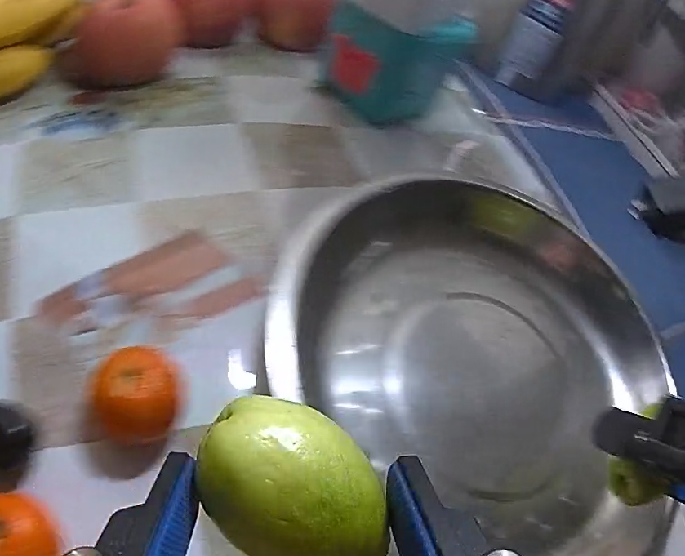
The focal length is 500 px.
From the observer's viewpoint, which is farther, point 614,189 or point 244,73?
point 614,189

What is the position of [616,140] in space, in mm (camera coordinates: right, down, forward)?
(308, -160, 490)

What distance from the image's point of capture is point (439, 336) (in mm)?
251

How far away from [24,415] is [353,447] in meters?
0.127

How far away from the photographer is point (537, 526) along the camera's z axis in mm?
204

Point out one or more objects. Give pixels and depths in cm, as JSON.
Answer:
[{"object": "teal box", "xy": [393, 60], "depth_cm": 30.1}, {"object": "steel bowl", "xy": [409, 187], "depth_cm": 26.3}, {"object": "green oval fruit", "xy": [291, 489], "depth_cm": 10.0}]

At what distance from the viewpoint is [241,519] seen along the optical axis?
0.099 m

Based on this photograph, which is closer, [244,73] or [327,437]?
[327,437]

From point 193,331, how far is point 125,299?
0.115ft

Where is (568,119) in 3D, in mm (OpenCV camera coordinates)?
(237, -168, 469)

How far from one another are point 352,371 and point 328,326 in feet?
0.077

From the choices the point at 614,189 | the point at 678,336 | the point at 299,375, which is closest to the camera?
the point at 299,375

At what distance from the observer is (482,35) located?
460 millimetres

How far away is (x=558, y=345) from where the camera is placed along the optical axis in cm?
27.3

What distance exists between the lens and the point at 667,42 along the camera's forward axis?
1.970ft

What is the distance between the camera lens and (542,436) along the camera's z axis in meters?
0.235

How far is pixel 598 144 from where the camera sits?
0.462 metres

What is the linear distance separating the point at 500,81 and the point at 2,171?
0.442 meters
